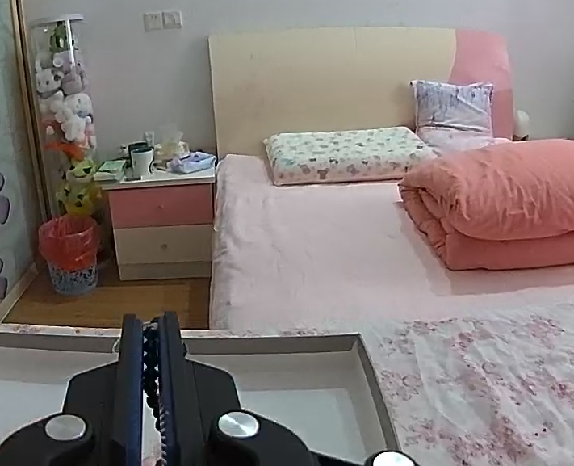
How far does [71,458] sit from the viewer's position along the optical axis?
0.068 metres

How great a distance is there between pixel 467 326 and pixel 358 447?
0.194m

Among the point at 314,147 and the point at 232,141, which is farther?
the point at 232,141

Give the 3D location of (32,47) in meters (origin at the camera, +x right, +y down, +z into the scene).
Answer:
(-1.126, -0.858, 1.943)

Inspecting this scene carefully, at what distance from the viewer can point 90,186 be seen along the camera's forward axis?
6.762ft

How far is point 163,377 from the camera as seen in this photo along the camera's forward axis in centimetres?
9.5

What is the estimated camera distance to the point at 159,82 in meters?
2.183

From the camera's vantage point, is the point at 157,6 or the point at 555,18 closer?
the point at 157,6

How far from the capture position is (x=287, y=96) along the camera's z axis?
7.203 ft

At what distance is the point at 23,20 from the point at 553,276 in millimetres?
2385

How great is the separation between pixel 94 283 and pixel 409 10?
194.5cm

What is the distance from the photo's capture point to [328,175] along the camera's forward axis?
6.165 ft

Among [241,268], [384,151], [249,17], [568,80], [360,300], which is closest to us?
[360,300]

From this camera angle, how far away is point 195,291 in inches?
80.48

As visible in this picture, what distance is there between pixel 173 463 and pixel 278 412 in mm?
296

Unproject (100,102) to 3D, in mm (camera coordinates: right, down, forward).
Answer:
(-864, -618, 2176)

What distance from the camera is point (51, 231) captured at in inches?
78.40
